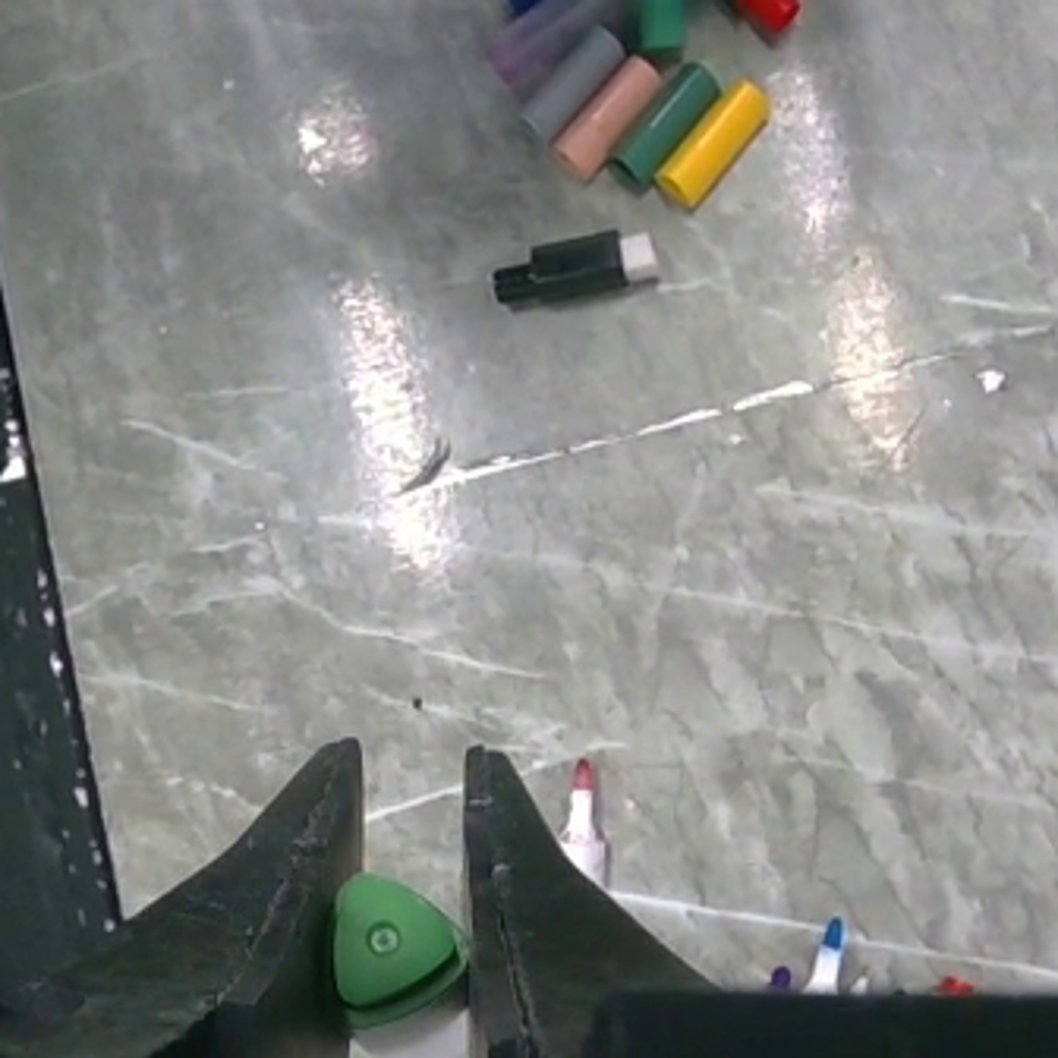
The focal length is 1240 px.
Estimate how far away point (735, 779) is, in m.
0.310
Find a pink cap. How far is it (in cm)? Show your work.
Location: (625, 96)
Edge pixels: (565, 166), (654, 68)
Size in the image = √((654 − 565)² + (166 − 68)²) = 132 px
Physical size ≈ 3.2 cm
Depth = focal length × physical size ÷ size in the image = 1240 × 3.2 ÷ 132 = 30.1 cm
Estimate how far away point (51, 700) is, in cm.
35.4
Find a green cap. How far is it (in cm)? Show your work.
Location: (694, 92)
Edge pixels: (622, 179), (708, 70)
Size in the image = √((708 − 622)² + (179 − 70)²) = 139 px
Physical size ≈ 3.3 cm
Depth = focal length × physical size ÷ size in the image = 1240 × 3.3 ÷ 139 = 29.4 cm
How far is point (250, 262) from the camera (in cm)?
34.2
